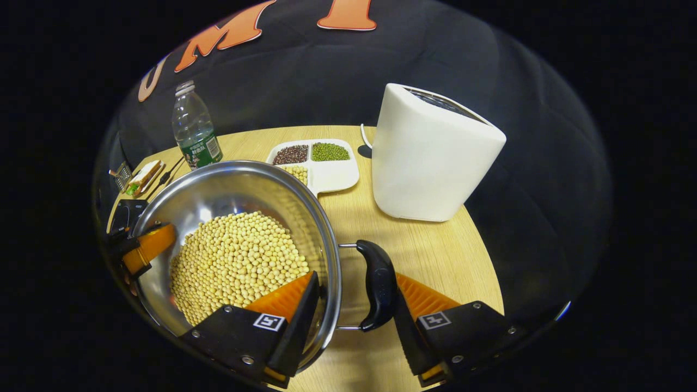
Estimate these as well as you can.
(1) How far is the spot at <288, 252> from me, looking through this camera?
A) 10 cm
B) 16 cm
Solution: B
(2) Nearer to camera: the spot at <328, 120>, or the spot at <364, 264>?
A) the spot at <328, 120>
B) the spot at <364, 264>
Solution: B
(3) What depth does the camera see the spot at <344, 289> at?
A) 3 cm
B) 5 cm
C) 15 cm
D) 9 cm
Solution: C
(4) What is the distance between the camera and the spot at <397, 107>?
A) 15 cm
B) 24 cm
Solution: A
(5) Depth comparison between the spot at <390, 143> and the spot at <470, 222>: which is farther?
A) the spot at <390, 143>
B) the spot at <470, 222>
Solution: B
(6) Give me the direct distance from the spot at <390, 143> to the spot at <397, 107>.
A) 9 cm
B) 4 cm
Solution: B
